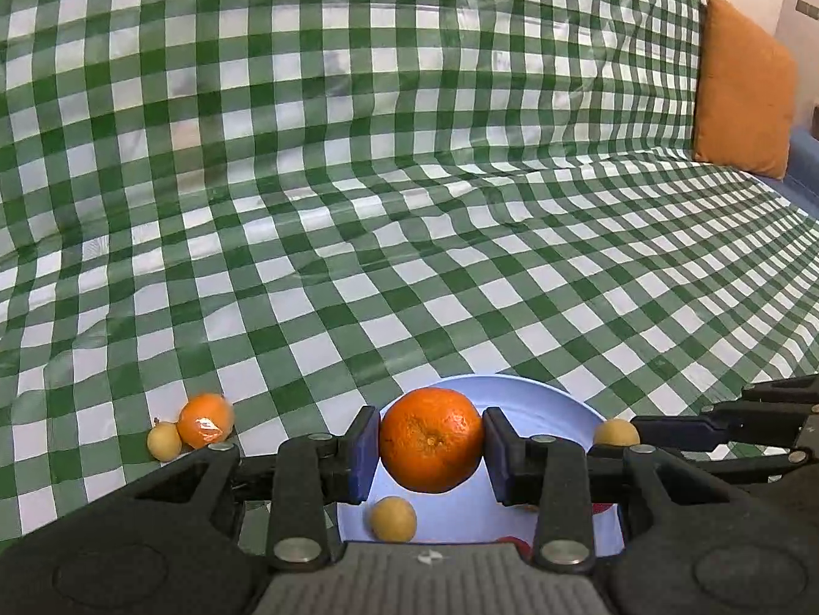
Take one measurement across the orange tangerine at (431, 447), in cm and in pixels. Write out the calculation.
Actual span ≈ 3.2 cm
Edge pixels: (431, 387), (431, 493)
Span in pixels = 493 - 387 = 106 px
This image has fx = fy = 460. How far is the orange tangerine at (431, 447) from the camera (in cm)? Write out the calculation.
Distance = focal length * actual span / span in pixels = 460 * 3.2 / 106 = 13.9 cm
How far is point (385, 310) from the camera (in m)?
0.390
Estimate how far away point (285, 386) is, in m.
0.318
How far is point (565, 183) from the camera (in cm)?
62.7
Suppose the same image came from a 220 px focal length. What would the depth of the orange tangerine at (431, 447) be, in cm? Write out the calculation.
Distance = focal length * actual span / span in pixels = 220 * 3.2 / 106 = 6.6 cm
